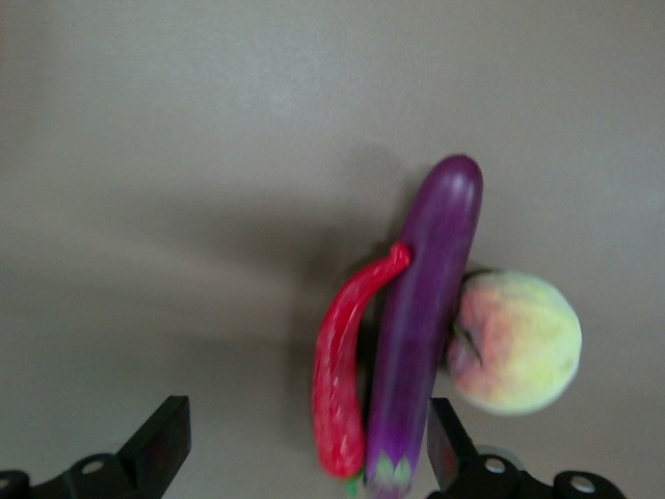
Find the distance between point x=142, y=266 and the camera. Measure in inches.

I'd say 9.2 in.

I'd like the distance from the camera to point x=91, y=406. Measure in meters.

Roughly 0.253 m.

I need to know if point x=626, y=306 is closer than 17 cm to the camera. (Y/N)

N

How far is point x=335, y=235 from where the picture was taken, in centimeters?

Its depth is about 24.3 cm.

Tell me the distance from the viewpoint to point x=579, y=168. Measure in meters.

That's 0.250 m.

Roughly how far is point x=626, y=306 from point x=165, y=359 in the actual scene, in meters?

It's about 0.313 m.

